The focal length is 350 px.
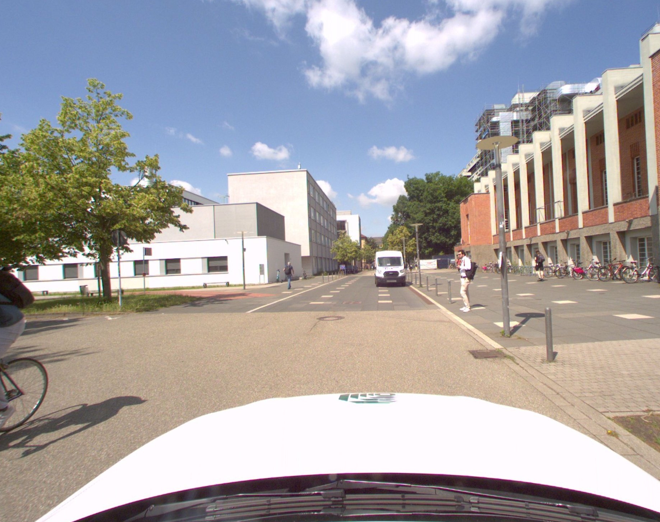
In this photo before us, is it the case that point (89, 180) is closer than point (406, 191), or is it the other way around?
point (89, 180)

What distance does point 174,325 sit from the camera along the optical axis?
983 centimetres

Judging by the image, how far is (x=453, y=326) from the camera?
25.3ft

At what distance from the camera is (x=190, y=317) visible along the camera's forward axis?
11.4 meters

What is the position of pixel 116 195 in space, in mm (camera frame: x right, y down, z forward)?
(-8558, -2638, 15013)

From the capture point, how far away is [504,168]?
6245mm

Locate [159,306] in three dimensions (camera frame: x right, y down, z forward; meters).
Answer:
(-6.60, 1.76, 14.29)

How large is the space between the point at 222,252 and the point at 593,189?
31.4m

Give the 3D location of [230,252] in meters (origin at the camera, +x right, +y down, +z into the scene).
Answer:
(-9.33, -0.84, 34.14)

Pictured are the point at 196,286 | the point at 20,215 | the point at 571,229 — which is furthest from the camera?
the point at 196,286

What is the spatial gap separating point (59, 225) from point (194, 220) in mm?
21694

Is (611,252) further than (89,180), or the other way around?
(611,252)

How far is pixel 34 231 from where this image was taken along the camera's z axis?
13.4 m

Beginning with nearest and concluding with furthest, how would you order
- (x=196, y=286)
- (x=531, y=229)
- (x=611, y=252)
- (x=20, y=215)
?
(x=20, y=215), (x=611, y=252), (x=531, y=229), (x=196, y=286)

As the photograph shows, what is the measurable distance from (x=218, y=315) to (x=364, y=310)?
15.2 ft

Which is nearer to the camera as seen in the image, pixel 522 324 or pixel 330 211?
pixel 522 324

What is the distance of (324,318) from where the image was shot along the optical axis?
10007mm

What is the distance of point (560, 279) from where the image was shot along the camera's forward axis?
1902 centimetres

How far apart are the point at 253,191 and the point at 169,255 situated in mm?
21586

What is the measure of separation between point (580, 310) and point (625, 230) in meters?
13.6

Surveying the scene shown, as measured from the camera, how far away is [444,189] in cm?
6820

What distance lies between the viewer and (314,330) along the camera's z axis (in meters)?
8.12

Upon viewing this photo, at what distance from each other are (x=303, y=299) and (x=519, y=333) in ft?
34.9
